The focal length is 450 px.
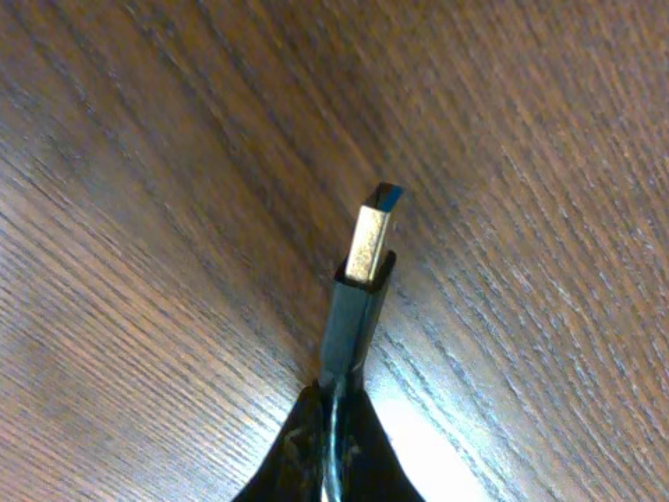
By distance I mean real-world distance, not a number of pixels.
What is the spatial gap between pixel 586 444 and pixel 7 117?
0.438 feet

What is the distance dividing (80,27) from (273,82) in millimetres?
30

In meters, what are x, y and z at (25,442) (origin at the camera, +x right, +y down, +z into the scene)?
(-0.067, 0.042, 0.099)

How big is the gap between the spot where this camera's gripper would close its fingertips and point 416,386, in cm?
1.7

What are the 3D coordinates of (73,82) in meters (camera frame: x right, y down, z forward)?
(-0.042, -0.027, 0.072)

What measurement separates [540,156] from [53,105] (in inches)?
3.23

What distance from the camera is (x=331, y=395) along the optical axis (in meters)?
0.087

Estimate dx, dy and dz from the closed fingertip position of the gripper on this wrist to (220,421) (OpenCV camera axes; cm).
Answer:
(-2.5, 0.3, 0.3)

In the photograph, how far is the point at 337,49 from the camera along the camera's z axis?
7.1cm

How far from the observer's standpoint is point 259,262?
84 millimetres

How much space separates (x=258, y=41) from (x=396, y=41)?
0.022 metres

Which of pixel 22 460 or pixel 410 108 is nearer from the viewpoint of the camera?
pixel 410 108

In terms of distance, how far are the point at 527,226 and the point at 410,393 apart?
0.138ft

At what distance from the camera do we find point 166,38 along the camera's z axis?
7.0 cm

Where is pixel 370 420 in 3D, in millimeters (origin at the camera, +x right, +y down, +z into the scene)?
(6, 29, 77)

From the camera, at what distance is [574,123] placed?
0.250 ft

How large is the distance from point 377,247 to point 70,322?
2.42 inches

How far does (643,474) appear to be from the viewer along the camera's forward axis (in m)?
0.107

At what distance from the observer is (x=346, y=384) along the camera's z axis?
88mm

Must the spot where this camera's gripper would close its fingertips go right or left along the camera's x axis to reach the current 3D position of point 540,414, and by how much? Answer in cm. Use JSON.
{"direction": "right", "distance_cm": 4.5}

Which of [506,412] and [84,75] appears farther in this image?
[506,412]

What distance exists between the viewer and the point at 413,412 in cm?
9.8

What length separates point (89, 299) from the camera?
87 millimetres
